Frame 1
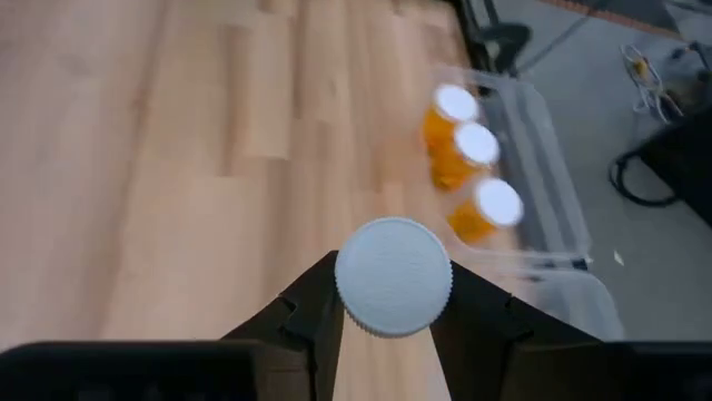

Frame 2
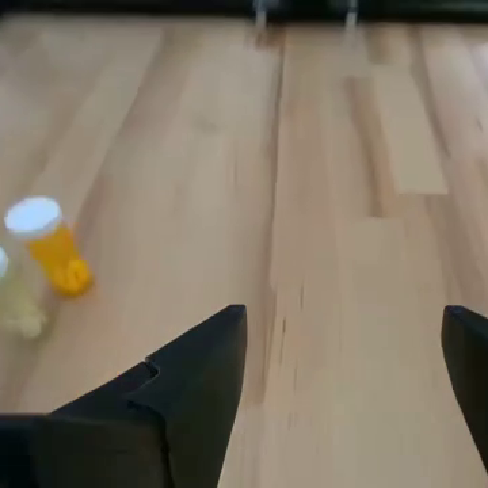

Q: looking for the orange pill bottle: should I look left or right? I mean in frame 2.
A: left
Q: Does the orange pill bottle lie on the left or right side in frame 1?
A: right
